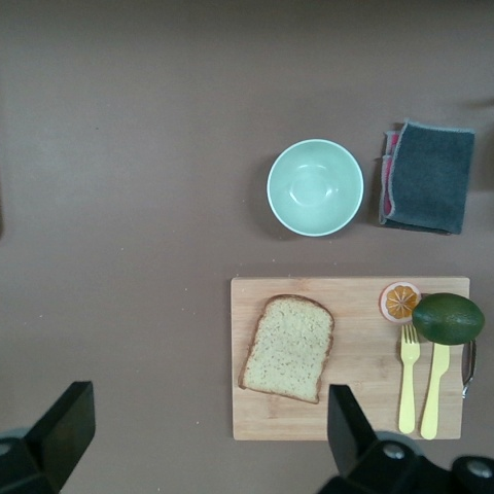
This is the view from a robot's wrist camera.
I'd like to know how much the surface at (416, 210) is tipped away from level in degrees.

13

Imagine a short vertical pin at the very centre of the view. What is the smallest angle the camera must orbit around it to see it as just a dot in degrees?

6

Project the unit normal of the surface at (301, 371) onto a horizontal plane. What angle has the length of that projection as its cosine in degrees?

80

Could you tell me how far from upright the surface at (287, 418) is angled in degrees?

90

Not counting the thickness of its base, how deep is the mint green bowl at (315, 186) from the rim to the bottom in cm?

4.2

